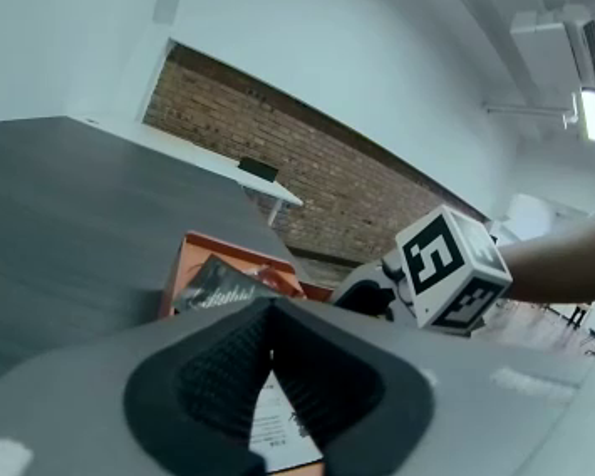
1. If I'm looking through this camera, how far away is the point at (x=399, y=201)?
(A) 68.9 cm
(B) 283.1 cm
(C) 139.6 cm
B
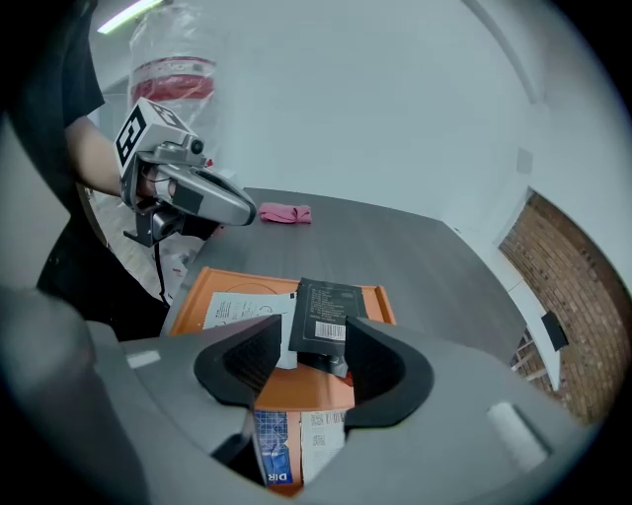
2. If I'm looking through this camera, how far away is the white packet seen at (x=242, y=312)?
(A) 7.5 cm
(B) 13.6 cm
B
